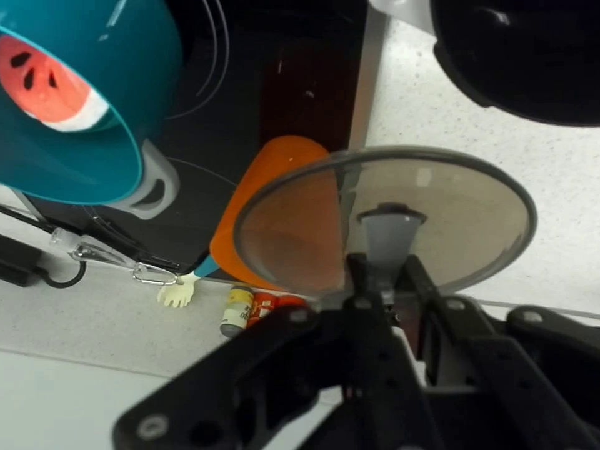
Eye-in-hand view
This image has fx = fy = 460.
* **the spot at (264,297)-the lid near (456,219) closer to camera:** lid near (456,219)
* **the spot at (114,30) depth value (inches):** 7
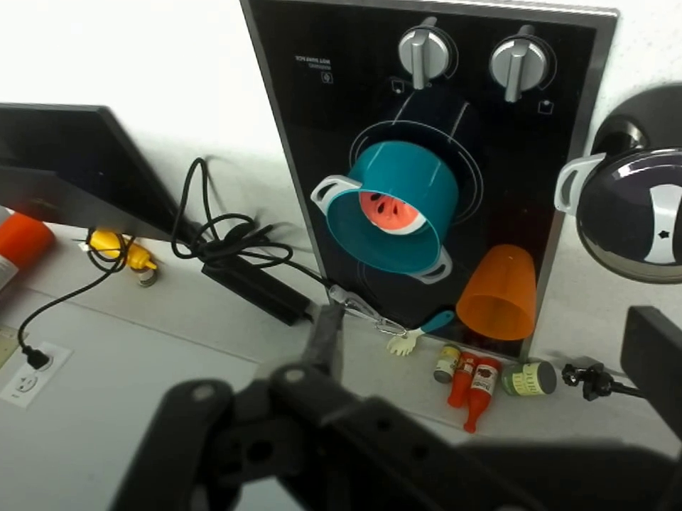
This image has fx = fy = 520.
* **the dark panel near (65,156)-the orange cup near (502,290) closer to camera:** orange cup
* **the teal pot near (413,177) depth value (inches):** 18
